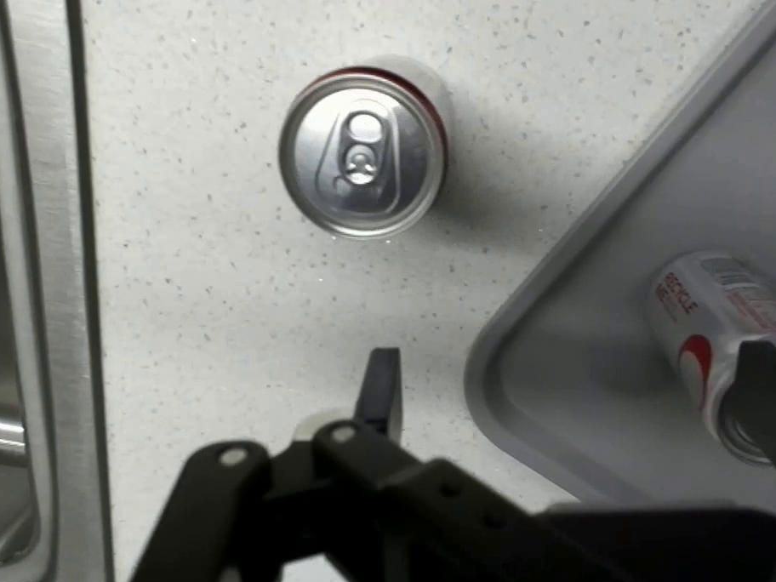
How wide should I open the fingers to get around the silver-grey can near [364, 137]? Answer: about 54 mm
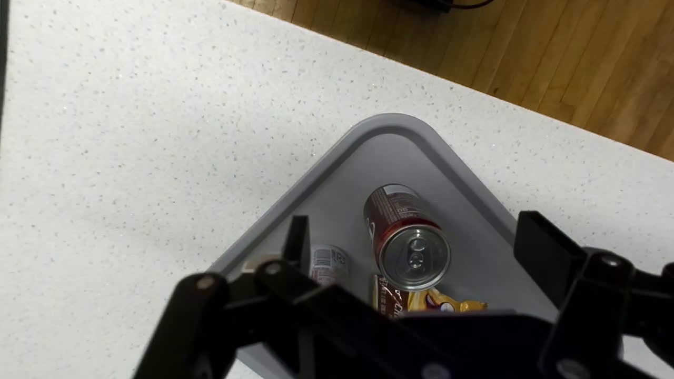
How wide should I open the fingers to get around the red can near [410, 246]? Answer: about 51 mm
